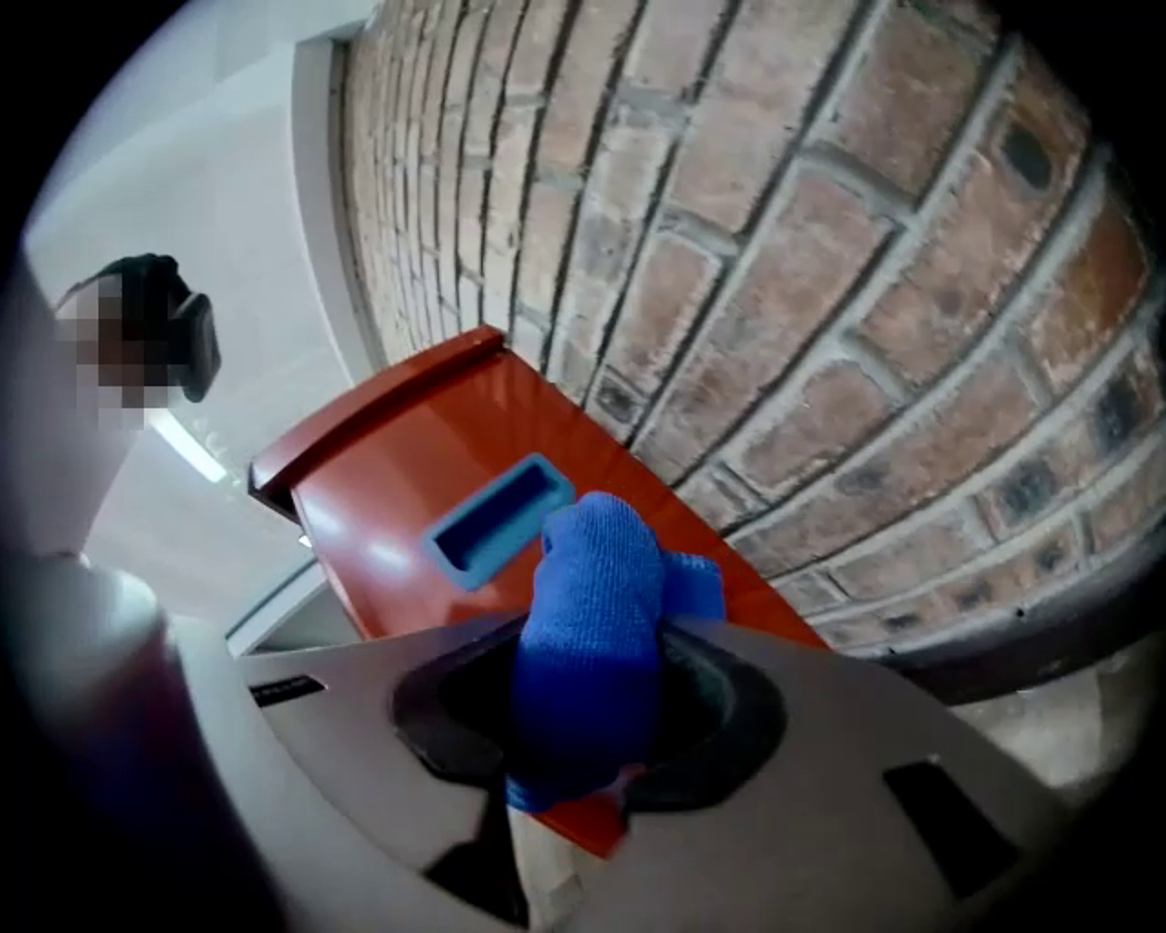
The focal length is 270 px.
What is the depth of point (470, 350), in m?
0.180
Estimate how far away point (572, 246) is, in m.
0.173
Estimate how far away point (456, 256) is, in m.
0.264
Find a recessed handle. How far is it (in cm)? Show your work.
Pixel: (496, 516)
Opposite edges: (441, 571), (555, 467)
Apparent size = √((555 - 441)² + (571 - 467)²) = 154 px
Real size ≈ 8.0 cm
Depth = focal length · real size / apparent size = 270 · 8.0 / 154 = 14.0 cm
